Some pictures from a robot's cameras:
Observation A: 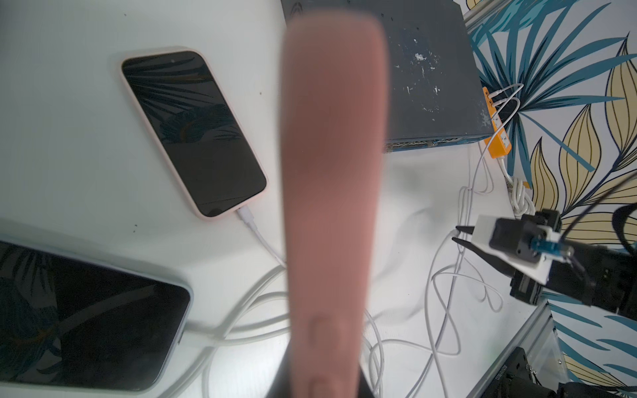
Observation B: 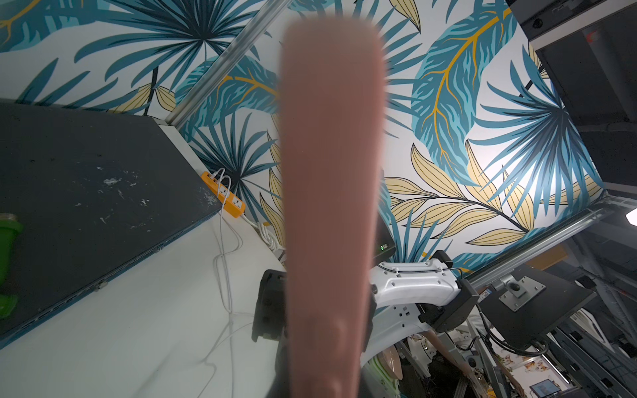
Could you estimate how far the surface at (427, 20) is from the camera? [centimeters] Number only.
60.6
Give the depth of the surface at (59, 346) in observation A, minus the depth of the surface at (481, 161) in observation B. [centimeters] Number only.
-52.2
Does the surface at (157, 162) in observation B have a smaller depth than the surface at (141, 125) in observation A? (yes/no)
No.
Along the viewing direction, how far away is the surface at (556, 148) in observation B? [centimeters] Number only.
63.1
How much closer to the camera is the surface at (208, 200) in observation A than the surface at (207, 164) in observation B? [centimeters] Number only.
58.5
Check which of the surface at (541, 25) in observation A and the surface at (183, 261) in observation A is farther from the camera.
surface at (541, 25) in observation A
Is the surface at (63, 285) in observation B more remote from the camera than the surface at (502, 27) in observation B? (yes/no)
No.
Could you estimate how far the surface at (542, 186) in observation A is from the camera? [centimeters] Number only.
56.0
